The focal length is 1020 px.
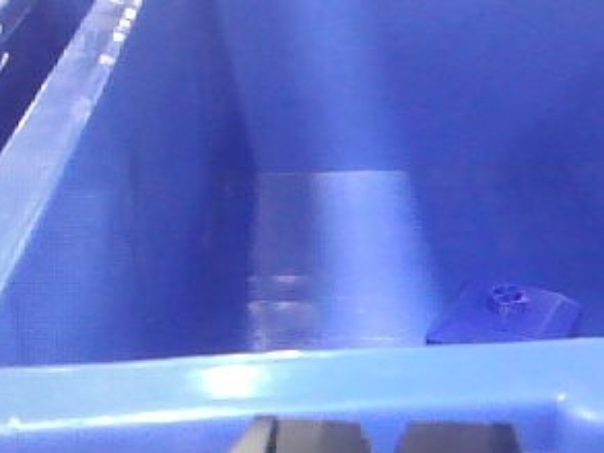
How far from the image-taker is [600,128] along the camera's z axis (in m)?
0.623

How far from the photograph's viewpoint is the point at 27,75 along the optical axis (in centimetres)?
42.9

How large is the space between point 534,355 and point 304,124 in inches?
17.97

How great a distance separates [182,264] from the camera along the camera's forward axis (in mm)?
431

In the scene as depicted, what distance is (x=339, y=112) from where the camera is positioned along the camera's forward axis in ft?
2.040

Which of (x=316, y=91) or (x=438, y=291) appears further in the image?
(x=316, y=91)

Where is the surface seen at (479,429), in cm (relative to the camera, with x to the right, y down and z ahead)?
(2.0, 2.3, 11.4)

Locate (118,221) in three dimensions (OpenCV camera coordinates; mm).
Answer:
(-56, -2, 316)

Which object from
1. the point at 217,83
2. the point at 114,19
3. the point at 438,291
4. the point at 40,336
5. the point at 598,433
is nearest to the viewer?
the point at 598,433

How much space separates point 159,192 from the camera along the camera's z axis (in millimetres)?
389

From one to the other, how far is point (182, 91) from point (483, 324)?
188 millimetres

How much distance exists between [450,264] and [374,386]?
37.0 cm

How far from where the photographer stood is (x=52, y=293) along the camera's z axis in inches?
9.48

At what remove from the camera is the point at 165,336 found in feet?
1.254

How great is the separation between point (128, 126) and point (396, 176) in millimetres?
311

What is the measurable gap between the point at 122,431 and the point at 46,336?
7.2cm

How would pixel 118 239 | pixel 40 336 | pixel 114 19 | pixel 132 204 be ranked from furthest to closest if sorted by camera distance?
1. pixel 114 19
2. pixel 132 204
3. pixel 118 239
4. pixel 40 336

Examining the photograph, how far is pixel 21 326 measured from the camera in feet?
0.713

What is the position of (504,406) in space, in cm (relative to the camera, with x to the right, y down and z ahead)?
(3.4, 3.0, 16.9)

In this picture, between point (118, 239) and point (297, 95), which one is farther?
point (297, 95)

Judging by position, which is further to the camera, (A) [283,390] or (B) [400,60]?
(B) [400,60]

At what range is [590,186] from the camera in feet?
1.998

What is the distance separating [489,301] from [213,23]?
11.31 inches
